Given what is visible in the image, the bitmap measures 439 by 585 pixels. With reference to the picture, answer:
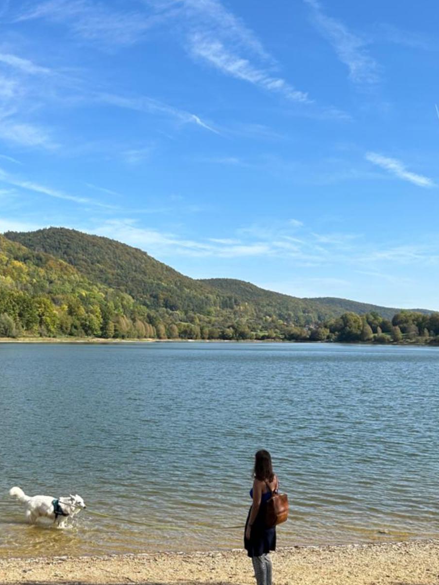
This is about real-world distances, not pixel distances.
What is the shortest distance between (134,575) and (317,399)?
127ft

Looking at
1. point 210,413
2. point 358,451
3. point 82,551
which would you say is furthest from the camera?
point 210,413

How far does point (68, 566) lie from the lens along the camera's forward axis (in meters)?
12.1

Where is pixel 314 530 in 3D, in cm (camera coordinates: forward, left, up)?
(1565, -235, -591)

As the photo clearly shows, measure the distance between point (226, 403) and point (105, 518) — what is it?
28.8 m

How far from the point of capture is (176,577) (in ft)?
37.1

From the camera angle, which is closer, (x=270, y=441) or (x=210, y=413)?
(x=270, y=441)

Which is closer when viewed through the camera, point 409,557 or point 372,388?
point 409,557

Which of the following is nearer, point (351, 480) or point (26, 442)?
point (351, 480)

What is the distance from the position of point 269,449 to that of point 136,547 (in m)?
12.9

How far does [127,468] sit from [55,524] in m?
6.97

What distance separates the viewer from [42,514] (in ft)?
49.0

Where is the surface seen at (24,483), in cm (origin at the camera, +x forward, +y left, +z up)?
(1957, 619, -608)

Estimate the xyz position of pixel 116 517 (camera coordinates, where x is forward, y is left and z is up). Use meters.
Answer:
(16.10, 2.68, -5.89)

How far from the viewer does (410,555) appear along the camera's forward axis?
13419 mm

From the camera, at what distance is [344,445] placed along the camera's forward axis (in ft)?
91.2

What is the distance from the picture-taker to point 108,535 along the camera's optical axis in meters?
14.7

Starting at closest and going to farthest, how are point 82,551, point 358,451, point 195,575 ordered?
point 195,575, point 82,551, point 358,451

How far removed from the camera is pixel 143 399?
4606 centimetres

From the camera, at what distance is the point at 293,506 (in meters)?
17.7

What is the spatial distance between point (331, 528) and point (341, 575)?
13.8 ft

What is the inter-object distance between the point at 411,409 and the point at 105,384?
87.1ft

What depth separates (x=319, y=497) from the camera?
61.6 ft
